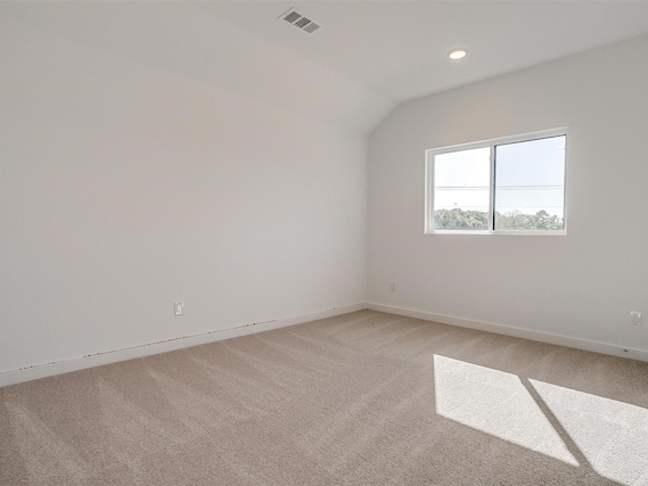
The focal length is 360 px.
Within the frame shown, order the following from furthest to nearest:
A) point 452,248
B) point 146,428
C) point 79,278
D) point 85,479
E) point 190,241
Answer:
1. point 452,248
2. point 190,241
3. point 79,278
4. point 146,428
5. point 85,479

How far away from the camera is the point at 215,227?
11.8 ft

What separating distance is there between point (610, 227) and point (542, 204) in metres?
0.63

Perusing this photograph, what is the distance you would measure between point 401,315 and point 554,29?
3360 mm

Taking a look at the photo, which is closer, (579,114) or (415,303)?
(579,114)

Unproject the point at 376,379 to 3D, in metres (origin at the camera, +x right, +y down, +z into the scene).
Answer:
(0.39, 1.02, 2.70)

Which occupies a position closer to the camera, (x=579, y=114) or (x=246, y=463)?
(x=246, y=463)

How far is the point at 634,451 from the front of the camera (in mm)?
1841

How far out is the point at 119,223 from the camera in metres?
2.96

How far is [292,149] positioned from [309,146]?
0.29 metres

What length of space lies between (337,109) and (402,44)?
1.35m

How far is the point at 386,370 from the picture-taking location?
289 centimetres

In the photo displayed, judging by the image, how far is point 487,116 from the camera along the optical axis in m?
4.01

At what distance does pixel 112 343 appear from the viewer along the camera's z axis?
2939mm

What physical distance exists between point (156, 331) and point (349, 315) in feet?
7.94

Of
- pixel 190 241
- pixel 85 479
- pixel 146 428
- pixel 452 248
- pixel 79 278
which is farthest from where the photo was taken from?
pixel 452 248

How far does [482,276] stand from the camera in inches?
161

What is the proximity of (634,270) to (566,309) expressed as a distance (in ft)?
2.09

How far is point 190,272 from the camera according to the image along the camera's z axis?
134 inches

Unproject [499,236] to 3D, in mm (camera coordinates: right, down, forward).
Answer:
(1898, -75, 3956)

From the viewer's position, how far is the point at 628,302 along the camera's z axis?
3188 mm

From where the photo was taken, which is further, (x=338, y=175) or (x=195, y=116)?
(x=338, y=175)

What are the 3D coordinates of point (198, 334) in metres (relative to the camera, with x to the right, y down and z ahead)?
(-1.21, 0.88, 3.47)
